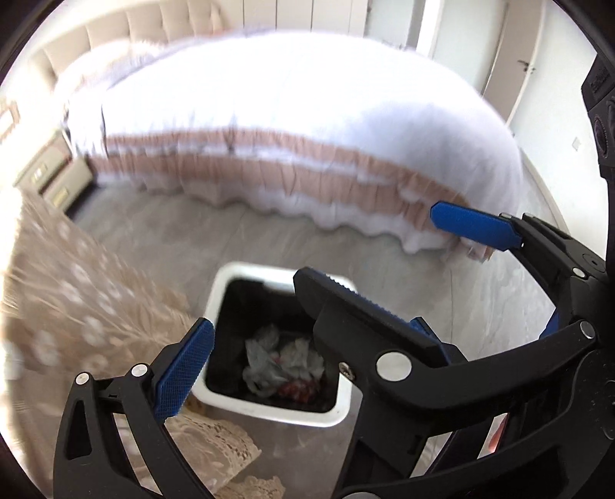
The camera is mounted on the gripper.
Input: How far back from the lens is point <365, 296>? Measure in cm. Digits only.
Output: 61
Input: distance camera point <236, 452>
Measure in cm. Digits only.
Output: 19
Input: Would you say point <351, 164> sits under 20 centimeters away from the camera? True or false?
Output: false
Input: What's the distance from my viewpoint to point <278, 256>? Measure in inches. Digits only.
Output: 26
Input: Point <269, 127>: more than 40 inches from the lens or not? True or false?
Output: false
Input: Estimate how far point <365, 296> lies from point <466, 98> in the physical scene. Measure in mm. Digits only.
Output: 606
